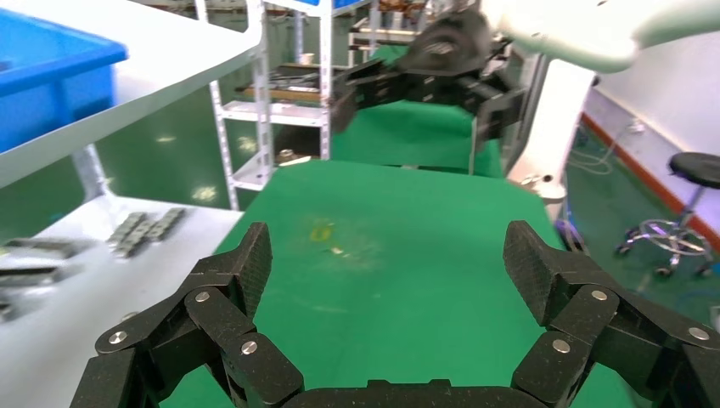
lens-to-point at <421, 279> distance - 55.5 cm.
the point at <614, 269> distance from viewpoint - 186.1 cm.
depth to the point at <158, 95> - 45.0 cm.
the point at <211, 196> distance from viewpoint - 208.3 cm.
